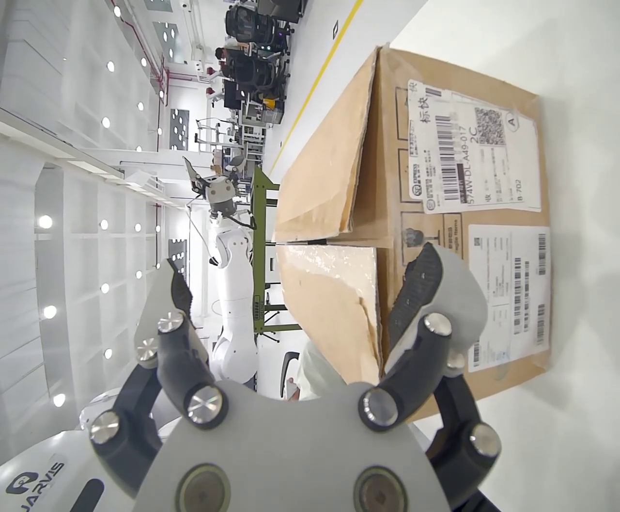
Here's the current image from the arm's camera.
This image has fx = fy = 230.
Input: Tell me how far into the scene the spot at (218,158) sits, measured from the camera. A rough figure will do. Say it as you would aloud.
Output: Five hundred eight centimetres
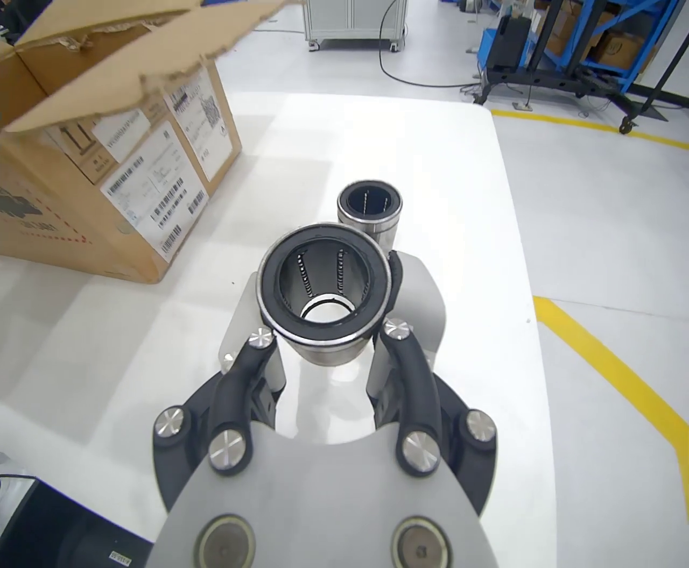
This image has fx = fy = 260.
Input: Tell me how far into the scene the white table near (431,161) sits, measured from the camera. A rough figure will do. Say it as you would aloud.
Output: Thirty-three centimetres
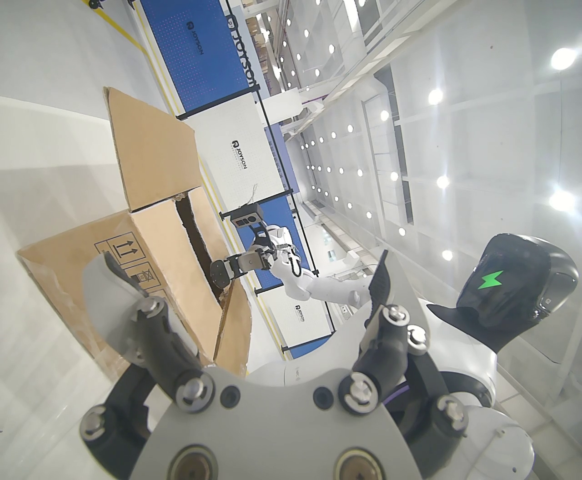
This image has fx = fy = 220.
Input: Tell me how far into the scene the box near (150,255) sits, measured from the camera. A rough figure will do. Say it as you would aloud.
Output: Twenty-three centimetres
